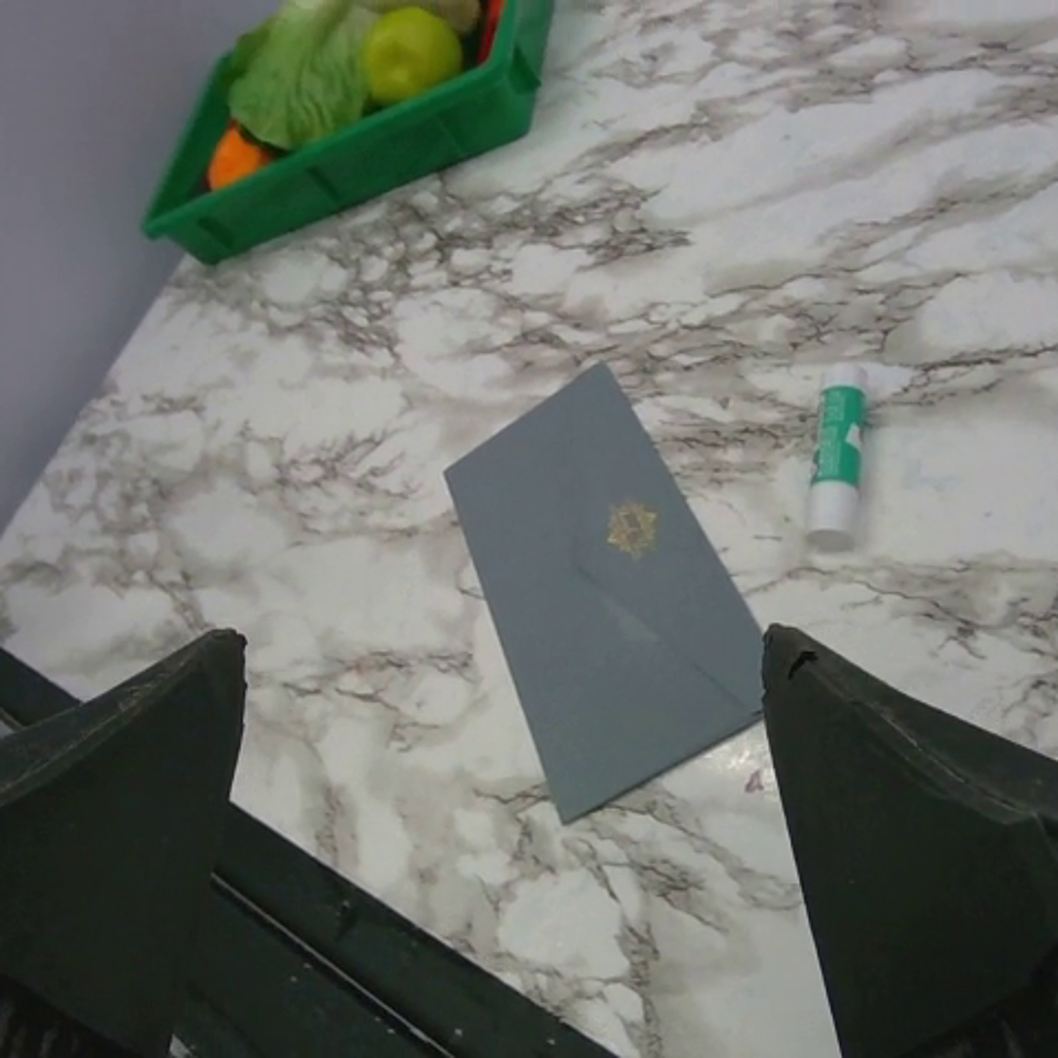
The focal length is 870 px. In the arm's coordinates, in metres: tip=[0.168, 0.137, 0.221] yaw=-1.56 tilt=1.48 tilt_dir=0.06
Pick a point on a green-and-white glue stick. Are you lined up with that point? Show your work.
Green-and-white glue stick: at (840, 398)
Going straight down, the gripper lands at: (823, 881)
Gap right in the picture ≈ 0.049 m
Gap up in the picture ≈ 0.186 m
Picture right, in the arm's axes = (cos(yaw), sin(yaw)) = (cos(-1.56), sin(-1.56)) = (0.011, -1.000)
Picture up, in the arm's axes = (-sin(yaw), cos(yaw)) = (1.000, 0.011)
Move = gap right * picture right + gap up * picture up = 0.049 * (0.011, -1.000) + 0.186 * (1.000, 0.011) = (0.187, -0.047) m
Target = tip + move = (0.168, 0.137) + (0.187, -0.047) = (0.355, 0.090) m
Length of the move = sqrt(0.187^2 + (-0.047)^2) = 0.193 m
Lined up (within 0.02 m)? 0.193 >= 0.02, so no
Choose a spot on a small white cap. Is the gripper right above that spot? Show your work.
Small white cap: at (831, 498)
Going straight down, the gripper lands at: (823, 881)
Gap right in the picture ≈ 0.035 m
Gap up in the picture ≈ 0.143 m
Picture right, in the arm's axes = (cos(yaw), sin(yaw)) = (cos(-1.56), sin(-1.56)) = (0.011, -1.000)
Picture up, in the arm's axes = (-sin(yaw), cos(yaw)) = (1.000, 0.011)
Move = gap right * picture right + gap up * picture up = 0.035 * (0.011, -1.000) + 0.143 * (1.000, 0.011) = (0.143, -0.033) m
Target = tip + move = (0.168, 0.137) + (0.143, -0.033) = (0.311, 0.104) m
Length of the move = sqrt(0.143^2 + (-0.033)^2) = 0.147 m
Lined up (within 0.02 m)? 0.147 >= 0.02, so no
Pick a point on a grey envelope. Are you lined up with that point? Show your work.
Grey envelope: at (630, 639)
Going straight down, the gripper lands at: (823, 881)
Gap right in the picture ≈ -0.063 m
Gap up in the picture ≈ 0.109 m
Picture right, in the arm's axes = (cos(yaw), sin(yaw)) = (cos(-1.56), sin(-1.56)) = (0.011, -1.000)
Picture up, in the arm's axes = (-sin(yaw), cos(yaw)) = (1.000, 0.011)
Move = gap right * picture right + gap up * picture up = -0.063 * (0.011, -1.000) + 0.109 * (1.000, 0.011) = (0.108, 0.064) m
Target = tip + move = (0.168, 0.137) + (0.108, 0.064) = (0.276, 0.201) m
Length of the move = sqrt(0.108^2 + 0.064^2) = 0.126 m
Lined up (within 0.02 m)? 0.126 >= 0.02, so no
